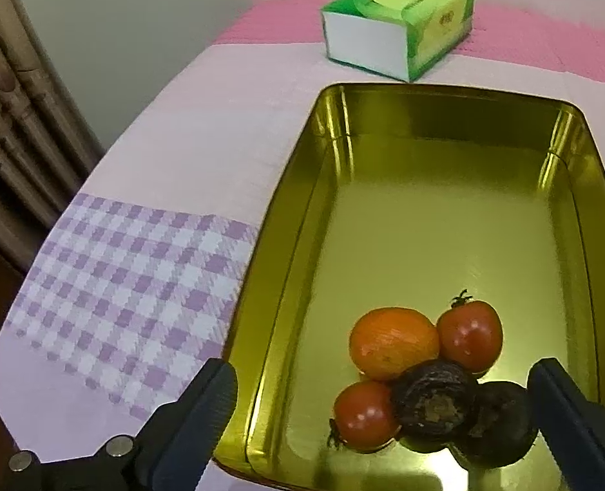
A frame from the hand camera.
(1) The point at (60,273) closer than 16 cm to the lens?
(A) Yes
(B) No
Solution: B
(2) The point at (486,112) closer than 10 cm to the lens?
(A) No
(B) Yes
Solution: A
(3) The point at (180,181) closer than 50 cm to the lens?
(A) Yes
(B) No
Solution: A
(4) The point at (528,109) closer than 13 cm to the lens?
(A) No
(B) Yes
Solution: A
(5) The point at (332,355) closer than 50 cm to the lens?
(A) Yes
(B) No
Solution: A
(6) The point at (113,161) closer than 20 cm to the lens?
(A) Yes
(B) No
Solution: B
